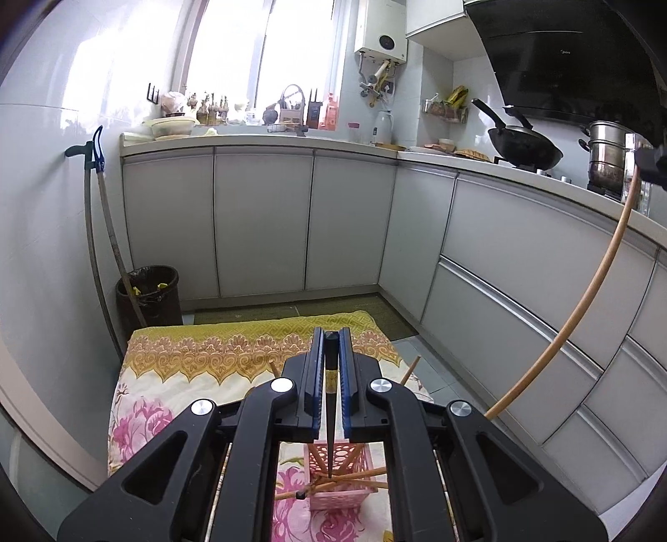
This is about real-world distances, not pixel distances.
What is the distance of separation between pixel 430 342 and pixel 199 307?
1058 mm

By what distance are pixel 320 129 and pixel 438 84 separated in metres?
0.841

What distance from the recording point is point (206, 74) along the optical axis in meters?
1.121

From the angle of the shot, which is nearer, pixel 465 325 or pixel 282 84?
pixel 465 325

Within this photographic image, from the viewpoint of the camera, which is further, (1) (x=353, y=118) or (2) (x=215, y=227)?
(1) (x=353, y=118)

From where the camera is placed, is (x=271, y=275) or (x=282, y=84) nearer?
(x=271, y=275)

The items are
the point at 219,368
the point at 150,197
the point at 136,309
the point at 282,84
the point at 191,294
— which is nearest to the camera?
the point at 219,368

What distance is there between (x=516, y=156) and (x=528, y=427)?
3.097 ft

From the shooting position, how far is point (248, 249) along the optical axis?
3.437 ft

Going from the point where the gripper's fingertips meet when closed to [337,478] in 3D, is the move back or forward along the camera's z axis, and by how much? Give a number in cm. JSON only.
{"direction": "forward", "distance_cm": 8.8}

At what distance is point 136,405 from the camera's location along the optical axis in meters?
0.308

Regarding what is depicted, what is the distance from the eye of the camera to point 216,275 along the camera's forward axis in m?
1.040

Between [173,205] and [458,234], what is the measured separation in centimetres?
108.2

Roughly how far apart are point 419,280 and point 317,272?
47.2cm

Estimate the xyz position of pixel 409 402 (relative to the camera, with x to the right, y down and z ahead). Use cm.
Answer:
(2.2, 3.7, 6.5)

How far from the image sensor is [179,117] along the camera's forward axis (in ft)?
2.669

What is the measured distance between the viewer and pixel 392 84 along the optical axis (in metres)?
1.392

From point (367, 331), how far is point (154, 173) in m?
0.949

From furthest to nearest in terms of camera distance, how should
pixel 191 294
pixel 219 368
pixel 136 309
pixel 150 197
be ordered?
pixel 191 294 > pixel 150 197 > pixel 136 309 > pixel 219 368

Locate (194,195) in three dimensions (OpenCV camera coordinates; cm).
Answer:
(-54.4, -29.9, 86.5)

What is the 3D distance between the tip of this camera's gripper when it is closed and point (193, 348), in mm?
466

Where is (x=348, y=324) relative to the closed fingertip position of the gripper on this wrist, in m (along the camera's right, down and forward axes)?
(0.038, 0.094, 0.506)

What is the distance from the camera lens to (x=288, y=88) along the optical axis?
133.7cm

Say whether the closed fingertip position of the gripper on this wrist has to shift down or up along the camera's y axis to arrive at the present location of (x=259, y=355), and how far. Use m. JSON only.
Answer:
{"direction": "down", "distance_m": 0.136}

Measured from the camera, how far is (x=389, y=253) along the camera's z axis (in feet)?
4.152

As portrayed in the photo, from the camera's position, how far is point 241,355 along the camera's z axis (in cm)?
48.4

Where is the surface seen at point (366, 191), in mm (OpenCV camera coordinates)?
(148, -371, 1126)
